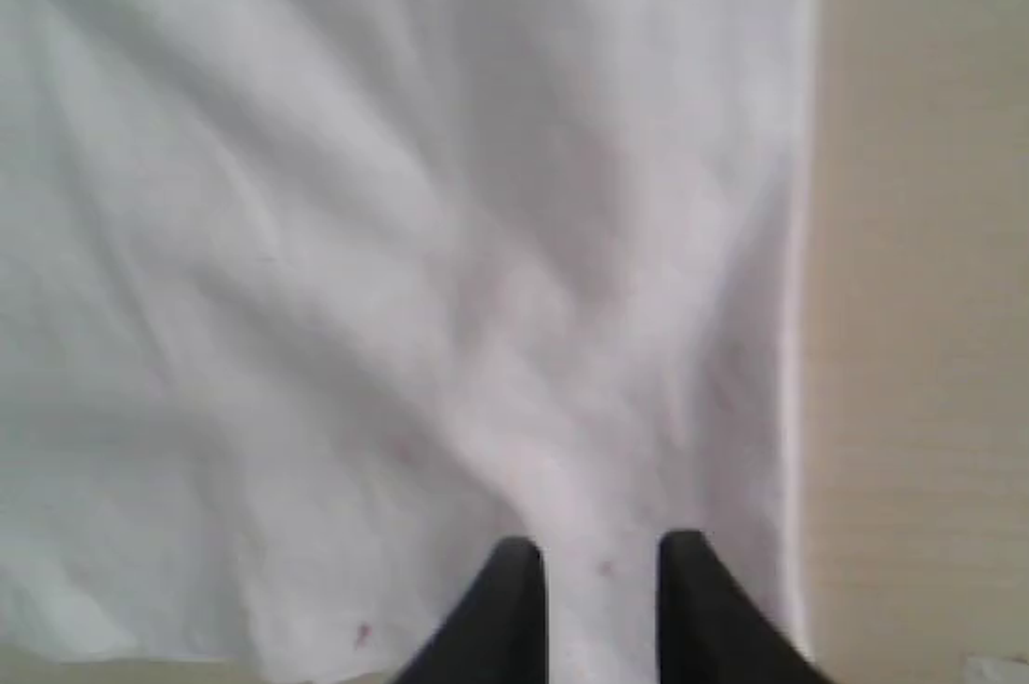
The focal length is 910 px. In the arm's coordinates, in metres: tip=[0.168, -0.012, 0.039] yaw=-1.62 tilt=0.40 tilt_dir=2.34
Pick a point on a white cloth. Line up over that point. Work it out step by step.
White cloth: pixel (399, 249)
Where the gripper would land: (664, 389)
Gap right in the picture ≈ -0.047 m
Gap up in the picture ≈ 0.019 m
Picture right, in the arm's axes = (cos(yaw), sin(yaw)) = (cos(-1.62), sin(-1.62)) = (-0.049, -0.999)
Picture up, in the arm's axes = (-sin(yaw), cos(yaw)) = (0.999, -0.049)
Move = gap right · picture right + gap up · picture up = -0.047 · (-0.049, -0.999) + 0.019 · (0.999, -0.049) = (0.021, 0.046) m
Target = tip + move = (0.168, -0.012) + (0.021, 0.046) = (0.189, 0.034) m
Distance to move = √(0.021² + 0.046²) = 0.051 m
Already lined up (within 0.02 m)? 0.051 ≥ 0.02, so no
